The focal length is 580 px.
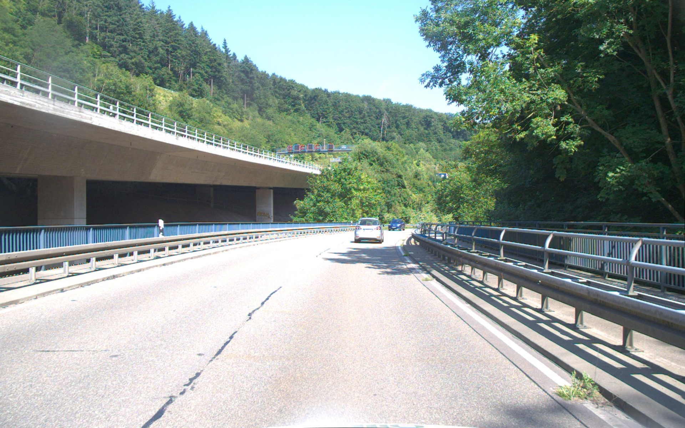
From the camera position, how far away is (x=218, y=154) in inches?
2086

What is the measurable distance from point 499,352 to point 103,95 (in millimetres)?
29974

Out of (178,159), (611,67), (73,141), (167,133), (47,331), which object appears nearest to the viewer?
(47,331)

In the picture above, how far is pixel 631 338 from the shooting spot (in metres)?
6.35

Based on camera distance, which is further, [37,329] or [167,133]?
[167,133]

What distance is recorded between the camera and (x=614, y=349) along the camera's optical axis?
6.49m

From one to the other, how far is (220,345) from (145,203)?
77.7 m

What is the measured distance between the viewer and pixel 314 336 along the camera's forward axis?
7383mm

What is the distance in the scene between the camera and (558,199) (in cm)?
2130

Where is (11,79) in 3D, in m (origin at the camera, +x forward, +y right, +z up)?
(25.21, -14.73, 5.46)

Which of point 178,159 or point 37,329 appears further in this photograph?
point 178,159

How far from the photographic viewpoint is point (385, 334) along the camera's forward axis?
765 centimetres

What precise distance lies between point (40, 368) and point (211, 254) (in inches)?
639

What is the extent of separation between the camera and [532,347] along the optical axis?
695 centimetres

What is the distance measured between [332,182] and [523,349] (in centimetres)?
6260

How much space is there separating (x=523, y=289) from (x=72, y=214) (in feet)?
115

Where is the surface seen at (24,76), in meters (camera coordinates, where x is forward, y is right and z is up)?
(24.55, -13.77, 5.46)

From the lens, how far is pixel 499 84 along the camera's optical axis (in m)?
12.8

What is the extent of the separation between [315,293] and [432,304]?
243 cm

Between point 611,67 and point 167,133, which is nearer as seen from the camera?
point 611,67

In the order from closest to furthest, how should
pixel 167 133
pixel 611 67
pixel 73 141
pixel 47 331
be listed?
pixel 47 331
pixel 611 67
pixel 73 141
pixel 167 133

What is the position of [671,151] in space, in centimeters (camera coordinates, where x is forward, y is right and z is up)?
(1573, 883, 154)

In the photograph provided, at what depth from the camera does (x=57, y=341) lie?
6.71 m
